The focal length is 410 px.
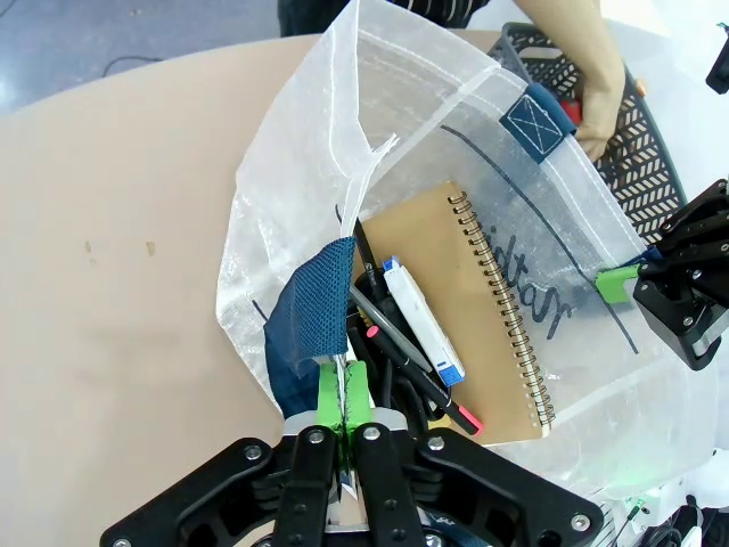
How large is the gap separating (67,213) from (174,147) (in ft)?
0.383

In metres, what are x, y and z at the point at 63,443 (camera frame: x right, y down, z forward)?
(-0.263, 0.126, 0.265)

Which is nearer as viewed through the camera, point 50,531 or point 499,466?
point 499,466

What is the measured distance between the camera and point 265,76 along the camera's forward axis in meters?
0.369

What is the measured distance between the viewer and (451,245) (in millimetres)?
211

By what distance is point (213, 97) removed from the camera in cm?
34.9

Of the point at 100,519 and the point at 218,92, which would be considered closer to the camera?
the point at 100,519

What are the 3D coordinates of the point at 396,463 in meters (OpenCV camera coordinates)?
(0.006, 0.042, 0.097)

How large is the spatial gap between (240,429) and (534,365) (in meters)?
0.237

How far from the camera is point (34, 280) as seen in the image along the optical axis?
0.903 feet

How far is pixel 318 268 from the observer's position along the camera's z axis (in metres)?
0.141

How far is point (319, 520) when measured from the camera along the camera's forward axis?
0.251ft

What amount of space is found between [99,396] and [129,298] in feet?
0.286

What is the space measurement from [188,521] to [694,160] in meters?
1.173

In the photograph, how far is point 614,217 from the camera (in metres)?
0.159

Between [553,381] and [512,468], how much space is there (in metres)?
0.154

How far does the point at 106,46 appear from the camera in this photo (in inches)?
45.80

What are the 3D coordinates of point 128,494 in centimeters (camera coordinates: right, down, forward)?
(-20.7, 16.8, 27.8)

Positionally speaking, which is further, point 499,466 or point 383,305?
point 383,305

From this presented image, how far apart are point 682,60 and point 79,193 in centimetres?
125.7

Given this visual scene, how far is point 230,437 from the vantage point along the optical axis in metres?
0.317

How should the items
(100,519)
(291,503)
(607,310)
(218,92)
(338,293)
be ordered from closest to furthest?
1. (291,503)
2. (338,293)
3. (607,310)
4. (100,519)
5. (218,92)

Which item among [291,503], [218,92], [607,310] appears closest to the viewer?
[291,503]
